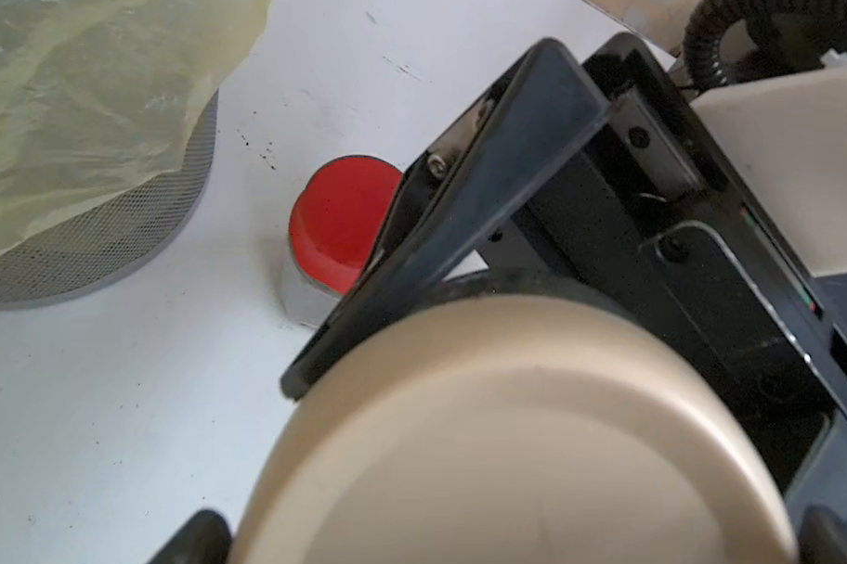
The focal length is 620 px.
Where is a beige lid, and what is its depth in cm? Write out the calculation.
Position in the image: (514, 531)
Endpoints: (242, 521), (789, 521)
Span in pixels = 789 - 242 = 547 px
Real span ≈ 7.2 cm
Distance from the camera = focal length · real span / span in pixels = 620 · 7.2 / 547 = 8.2 cm
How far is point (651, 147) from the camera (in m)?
0.162
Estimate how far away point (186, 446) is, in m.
0.370
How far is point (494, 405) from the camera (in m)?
0.080
